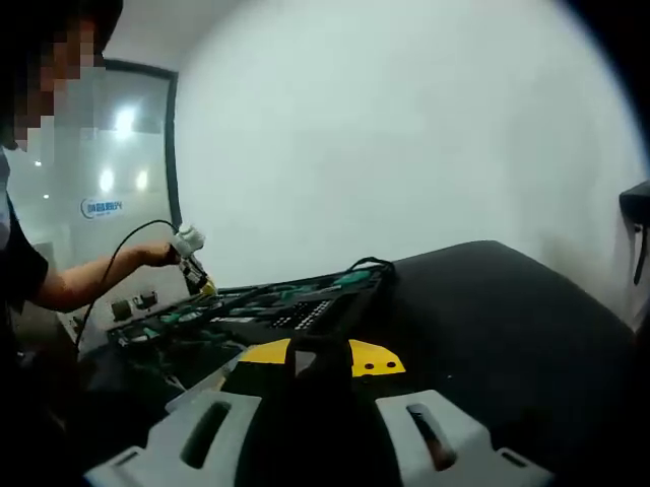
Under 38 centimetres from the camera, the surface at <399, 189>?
No
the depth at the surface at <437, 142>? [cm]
The surface at <437, 142> sits about 44.5 centimetres away.
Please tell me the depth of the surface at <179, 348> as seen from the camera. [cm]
It's about 19.5 centimetres away.
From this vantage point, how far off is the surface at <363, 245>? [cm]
The depth is 58.2 centimetres.
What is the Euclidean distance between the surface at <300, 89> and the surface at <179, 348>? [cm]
About 75.1 centimetres, straight-line.
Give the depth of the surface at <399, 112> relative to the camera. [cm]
46.9 centimetres, roughly.
